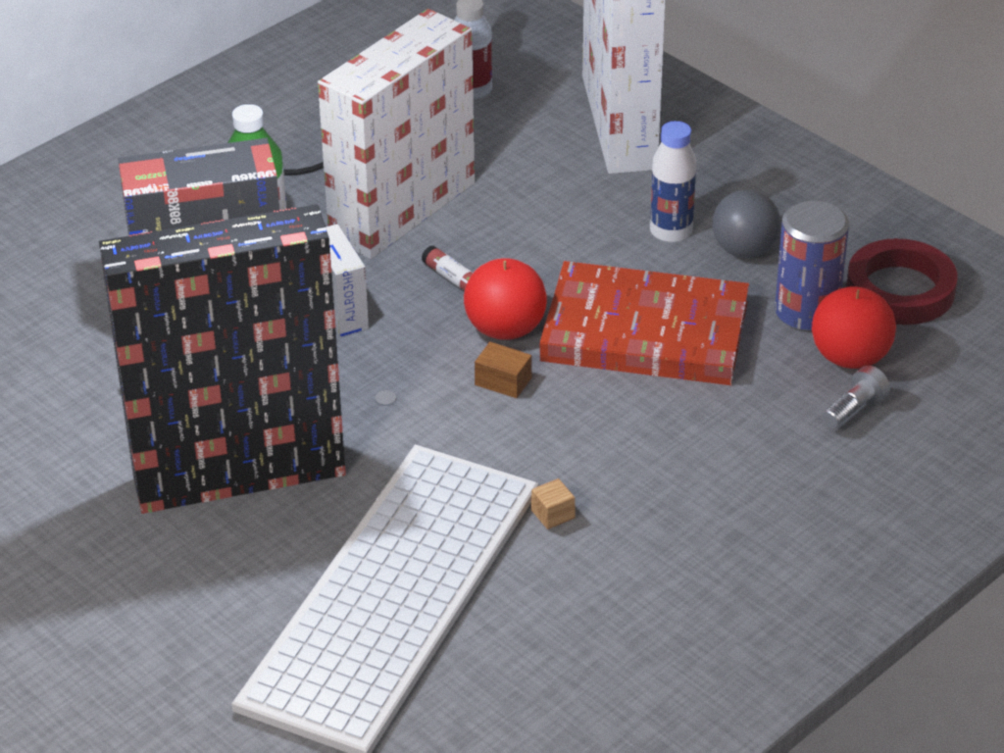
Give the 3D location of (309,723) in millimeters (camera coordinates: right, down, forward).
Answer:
(-164, 296, 2104)

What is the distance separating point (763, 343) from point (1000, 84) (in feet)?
5.21

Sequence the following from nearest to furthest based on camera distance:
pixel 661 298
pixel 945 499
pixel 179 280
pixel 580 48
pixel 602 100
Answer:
pixel 179 280 → pixel 945 499 → pixel 661 298 → pixel 602 100 → pixel 580 48

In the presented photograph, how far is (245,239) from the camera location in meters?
2.16

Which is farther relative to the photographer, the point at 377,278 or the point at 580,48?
the point at 580,48

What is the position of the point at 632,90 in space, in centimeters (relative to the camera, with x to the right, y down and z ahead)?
(14.0, -30.6, 263.7)

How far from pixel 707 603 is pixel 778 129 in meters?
0.74

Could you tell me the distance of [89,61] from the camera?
9.015 feet

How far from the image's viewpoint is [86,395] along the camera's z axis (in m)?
2.44

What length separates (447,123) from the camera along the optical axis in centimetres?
260.2

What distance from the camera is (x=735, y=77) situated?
3946mm

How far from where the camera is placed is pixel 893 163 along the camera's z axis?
12.378 feet

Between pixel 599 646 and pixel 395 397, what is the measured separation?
0.38m

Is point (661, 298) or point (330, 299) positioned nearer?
point (330, 299)

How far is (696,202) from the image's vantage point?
105.04 inches

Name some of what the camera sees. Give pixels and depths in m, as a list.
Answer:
- coin [385,398]: 2.431 m
- book [645,323]: 2.479 m

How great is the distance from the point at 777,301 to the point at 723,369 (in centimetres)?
12.1

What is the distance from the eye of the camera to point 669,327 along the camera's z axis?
2.47 meters
